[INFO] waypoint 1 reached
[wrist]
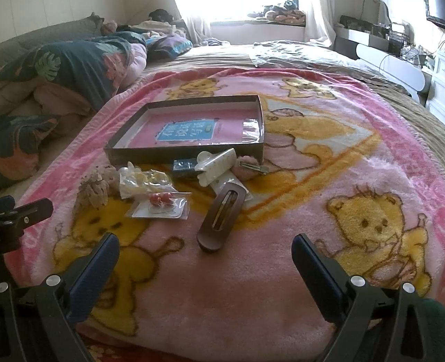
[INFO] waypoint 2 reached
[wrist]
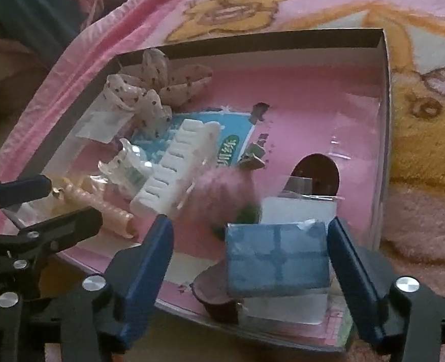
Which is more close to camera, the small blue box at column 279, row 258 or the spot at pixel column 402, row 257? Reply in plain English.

The small blue box at column 279, row 258, it seems.

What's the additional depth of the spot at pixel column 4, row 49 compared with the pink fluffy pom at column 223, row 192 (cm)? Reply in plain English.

It's 25.4 centimeters farther away.

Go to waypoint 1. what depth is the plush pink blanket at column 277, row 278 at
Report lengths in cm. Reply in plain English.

Roughly 20.0 centimeters.

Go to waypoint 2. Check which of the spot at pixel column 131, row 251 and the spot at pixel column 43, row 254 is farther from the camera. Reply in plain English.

The more distant is the spot at pixel column 43, row 254.

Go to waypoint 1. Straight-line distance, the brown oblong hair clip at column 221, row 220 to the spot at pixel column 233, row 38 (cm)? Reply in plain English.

Around 292.5 centimeters.

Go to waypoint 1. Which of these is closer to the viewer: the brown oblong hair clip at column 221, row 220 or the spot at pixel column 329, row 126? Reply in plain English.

Looks like the brown oblong hair clip at column 221, row 220.

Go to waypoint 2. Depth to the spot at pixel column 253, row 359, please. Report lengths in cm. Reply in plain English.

Looks like 14.2 centimeters.

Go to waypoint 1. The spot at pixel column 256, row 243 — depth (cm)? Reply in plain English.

Maybe 23.2 centimeters.

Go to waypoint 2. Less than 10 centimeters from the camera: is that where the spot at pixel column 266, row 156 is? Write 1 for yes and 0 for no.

0

